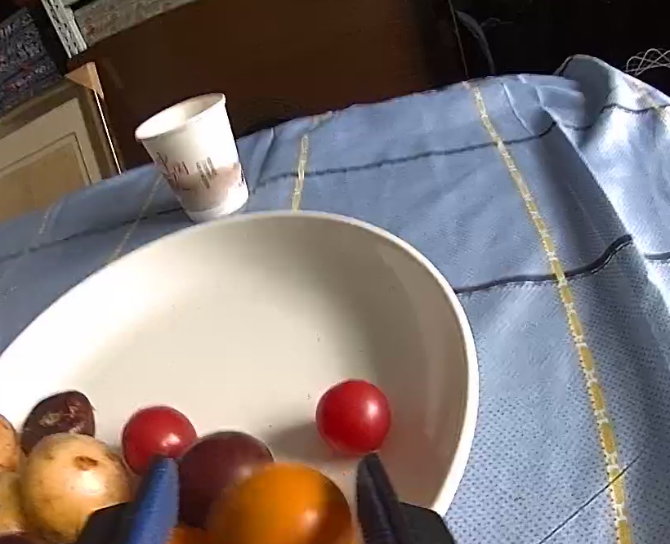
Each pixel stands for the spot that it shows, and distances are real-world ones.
The straight-line distance between the spot at pixel (x=88, y=349) and the spot at pixel (x=316, y=475) is 7.8 inches.
The straight-line distance between the spot at pixel (x=567, y=511) and the spot at pixel (x=403, y=335) is 3.9 inches.
The straight-line distance between the spot at pixel (x=409, y=315) and the spot at pixel (x=663, y=523) is 5.2 inches.
